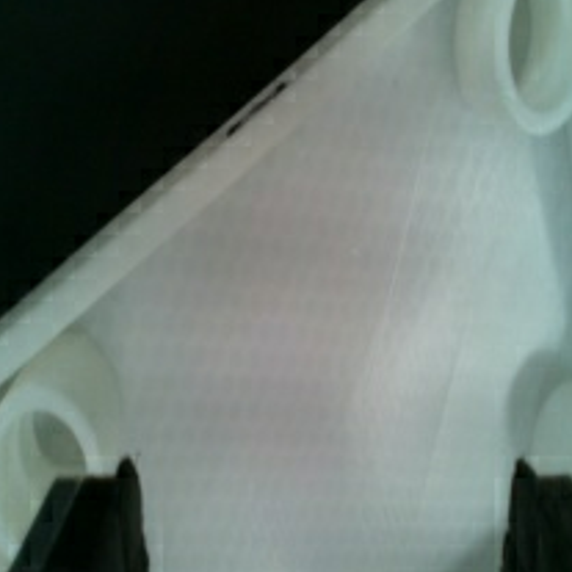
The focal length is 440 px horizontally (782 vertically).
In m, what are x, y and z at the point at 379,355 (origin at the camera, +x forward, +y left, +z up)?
(0.165, -0.036, -0.015)

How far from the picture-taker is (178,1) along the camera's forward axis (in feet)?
0.448

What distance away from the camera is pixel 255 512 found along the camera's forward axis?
0.552ft

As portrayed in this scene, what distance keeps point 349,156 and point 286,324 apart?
4.1cm

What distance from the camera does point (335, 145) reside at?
0.493 ft

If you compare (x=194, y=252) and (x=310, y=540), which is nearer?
(x=194, y=252)

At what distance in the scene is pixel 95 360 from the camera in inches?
5.83

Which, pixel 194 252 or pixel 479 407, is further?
pixel 479 407

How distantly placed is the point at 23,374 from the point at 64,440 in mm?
19

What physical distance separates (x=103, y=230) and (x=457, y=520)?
0.151 metres

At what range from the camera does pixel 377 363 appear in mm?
166

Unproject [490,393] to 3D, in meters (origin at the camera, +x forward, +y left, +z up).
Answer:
(0.175, -0.083, -0.025)

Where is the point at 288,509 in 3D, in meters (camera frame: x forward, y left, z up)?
(0.170, -0.001, -0.049)

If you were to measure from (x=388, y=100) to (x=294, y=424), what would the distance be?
75 mm

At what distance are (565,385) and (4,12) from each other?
21.6cm

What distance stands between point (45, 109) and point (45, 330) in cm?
3.9

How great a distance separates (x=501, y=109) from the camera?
143 millimetres

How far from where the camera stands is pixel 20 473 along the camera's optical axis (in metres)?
0.152

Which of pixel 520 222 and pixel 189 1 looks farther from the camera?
pixel 520 222

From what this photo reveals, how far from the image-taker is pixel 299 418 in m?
0.165

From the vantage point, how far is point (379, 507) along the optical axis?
0.176 metres
